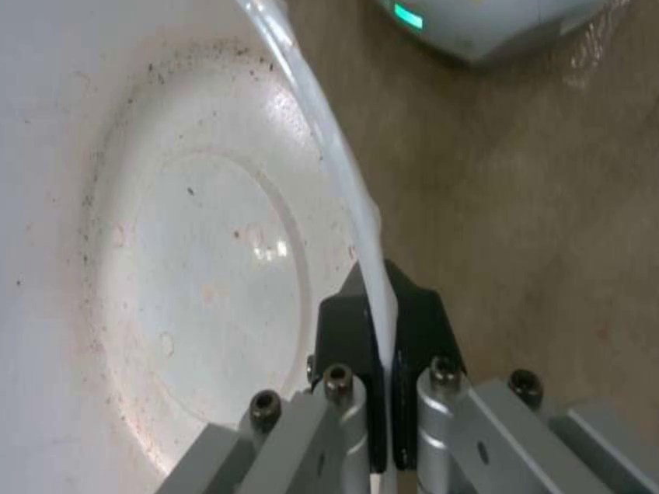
- the spot at pixel (493, 172) vs the spot at pixel (497, 20) closest: the spot at pixel (497, 20)
- the spot at pixel (636, 280) z distance from camera: 72.5cm
- the spot at pixel (612, 321) distance from viewpoint: 74.0cm
